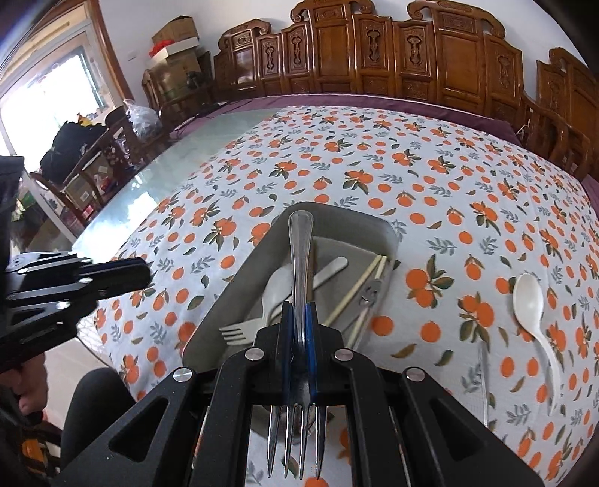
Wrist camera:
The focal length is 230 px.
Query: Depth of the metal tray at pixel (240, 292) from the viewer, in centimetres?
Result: 21.4 cm
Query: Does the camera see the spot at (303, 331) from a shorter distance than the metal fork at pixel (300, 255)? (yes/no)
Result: yes
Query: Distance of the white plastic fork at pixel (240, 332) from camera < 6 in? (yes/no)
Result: no
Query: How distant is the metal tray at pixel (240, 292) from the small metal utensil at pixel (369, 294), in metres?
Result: 0.126 m
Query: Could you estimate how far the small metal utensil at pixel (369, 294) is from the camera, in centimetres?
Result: 21.9 cm
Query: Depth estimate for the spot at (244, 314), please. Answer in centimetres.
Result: 22.8 cm
